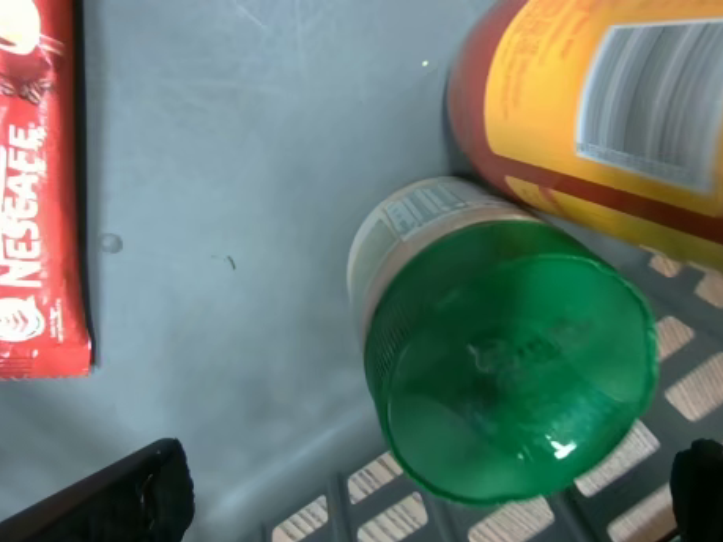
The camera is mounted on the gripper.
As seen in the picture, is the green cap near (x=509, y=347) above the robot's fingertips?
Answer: Yep
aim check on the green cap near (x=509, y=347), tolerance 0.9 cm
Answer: Nope
